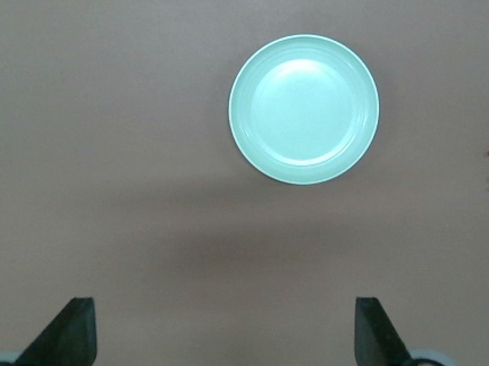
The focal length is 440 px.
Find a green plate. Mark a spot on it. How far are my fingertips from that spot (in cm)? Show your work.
Where the fingertips would meet: at (226, 307), depth: about 16.4 cm
Green plate: at (304, 101), depth: about 59.3 cm
Forward = object depth - fingertip depth = 59.3 - 16.4 = 42.9 cm
Right of the fingertips: about 7.8 cm
Down from the fingertips: about -11.6 cm
Total distance = sqrt(forward^2 + right^2 + down^2) = sqrt(42.9^2 + 7.8^2 + (-11.6)^2) = 45.1 cm
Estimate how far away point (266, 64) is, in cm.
57.9
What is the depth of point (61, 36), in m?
0.58
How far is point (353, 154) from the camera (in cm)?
58.9
